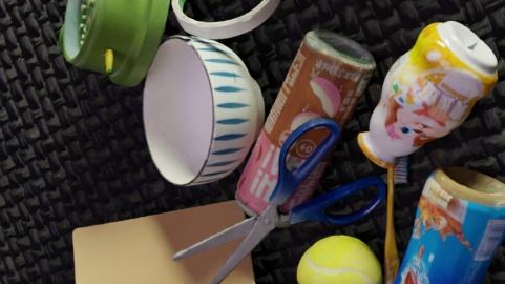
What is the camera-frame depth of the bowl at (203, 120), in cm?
76.2
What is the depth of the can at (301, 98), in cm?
73.3
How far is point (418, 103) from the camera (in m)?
0.643
